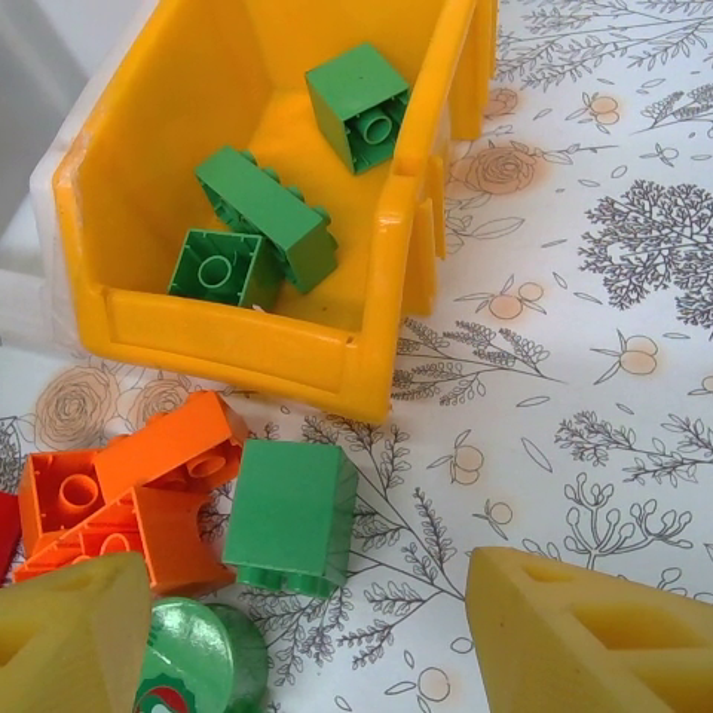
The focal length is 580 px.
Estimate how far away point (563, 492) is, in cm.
18.3
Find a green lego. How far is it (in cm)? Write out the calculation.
Position in the image: (294, 493)
Endpoints: (280, 591), (305, 443)
Size in pixels = √((305 − 280)² + (591 − 443)²) = 150 px
Physical size ≈ 4.9 cm
Distance = focal length × physical size ÷ size in pixels = 580 × 4.9 ÷ 150 = 18.9 cm
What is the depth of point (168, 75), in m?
0.225
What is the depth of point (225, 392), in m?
0.231
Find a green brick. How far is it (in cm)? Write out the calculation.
Position in the image: (248, 199)
Endpoints: (210, 158), (333, 270)
Size in pixels = √((333 − 210)² + (270 − 158)²) = 166 px
Physical size ≈ 6.9 cm
Distance = focal length × physical size ÷ size in pixels = 580 × 6.9 ÷ 166 = 24.1 cm
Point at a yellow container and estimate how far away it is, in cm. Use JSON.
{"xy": [210, 77], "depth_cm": 24.8}
